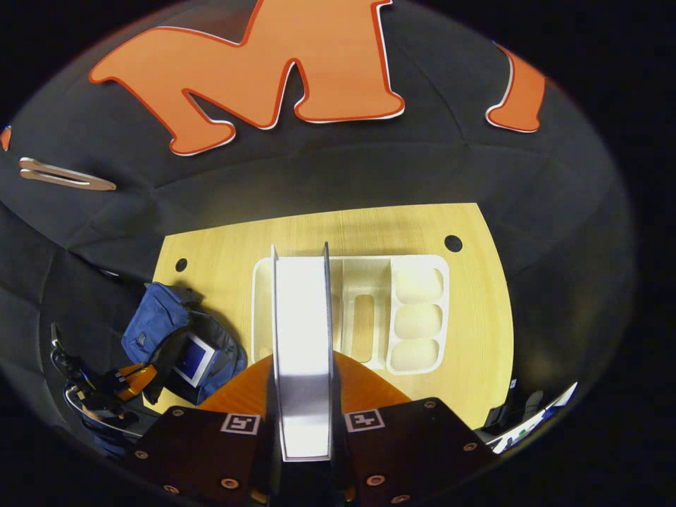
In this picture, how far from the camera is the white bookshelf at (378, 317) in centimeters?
Roughly 51.3 cm.
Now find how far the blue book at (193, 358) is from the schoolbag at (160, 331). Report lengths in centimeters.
Roughly 12.3 cm.
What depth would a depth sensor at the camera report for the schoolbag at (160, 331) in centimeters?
Roughly 42.8 cm.
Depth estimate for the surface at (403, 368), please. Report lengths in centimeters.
Roughly 32.2 cm.
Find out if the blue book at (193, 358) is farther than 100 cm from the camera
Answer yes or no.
No.
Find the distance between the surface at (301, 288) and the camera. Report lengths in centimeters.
Roughly 12.4 cm.
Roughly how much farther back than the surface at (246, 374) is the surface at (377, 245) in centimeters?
Roughly 50.4 cm.
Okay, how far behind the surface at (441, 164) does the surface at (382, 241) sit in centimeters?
Roughly 22.0 cm.
